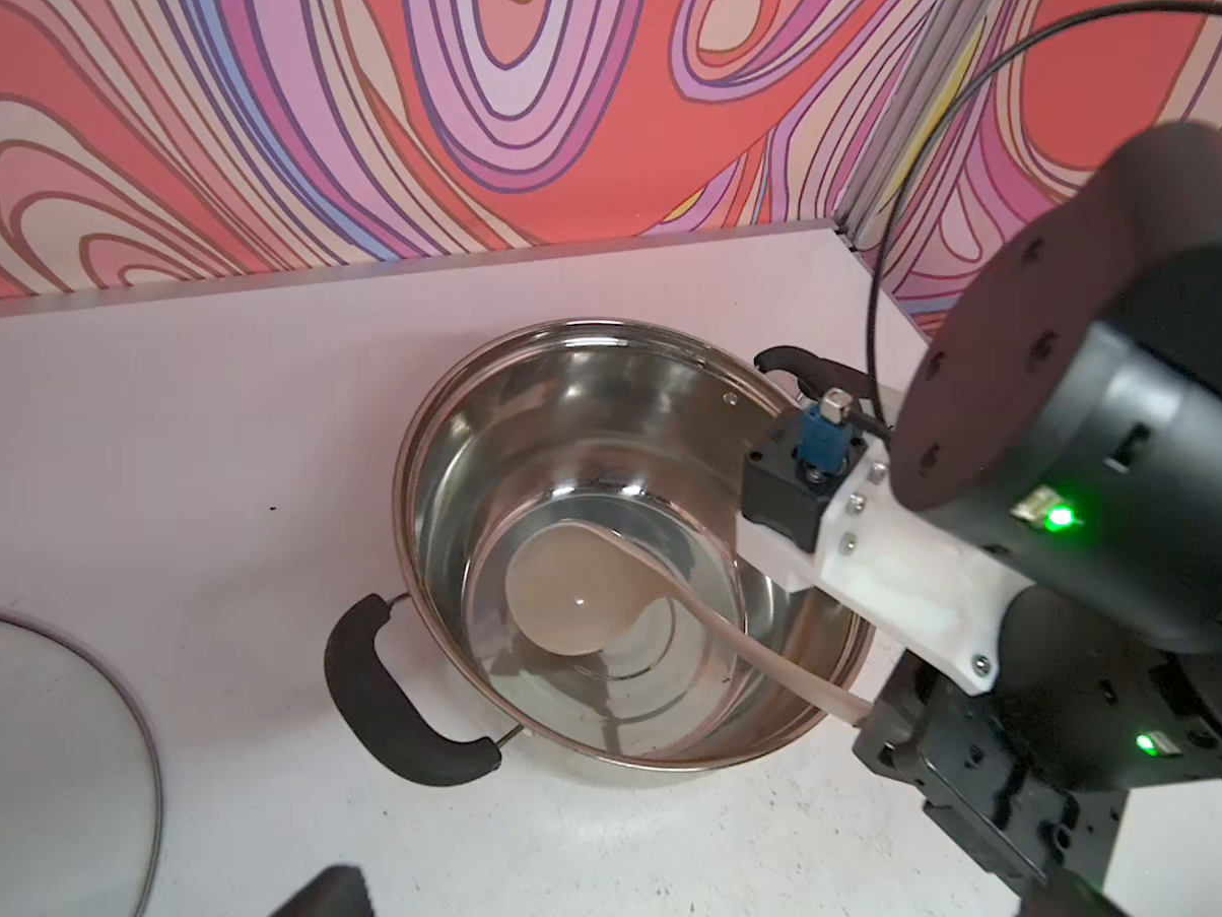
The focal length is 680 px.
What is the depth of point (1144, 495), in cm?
10.3
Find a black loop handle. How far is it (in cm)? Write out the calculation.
Pixel: (398, 706)
Opposite edges: (337, 622), (459, 784)
Apparent size = √((459 − 337)² + (784 − 622)²) = 203 px
Physical size ≈ 7.8 cm
Distance = focal length × physical size ÷ apparent size = 680 × 7.8 ÷ 203 = 26.1 cm
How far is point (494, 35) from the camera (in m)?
0.49
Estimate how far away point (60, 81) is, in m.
0.39
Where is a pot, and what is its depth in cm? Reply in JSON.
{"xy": [481, 432], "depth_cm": 38.6}
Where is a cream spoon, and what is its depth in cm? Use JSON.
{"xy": [565, 597], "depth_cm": 38.6}
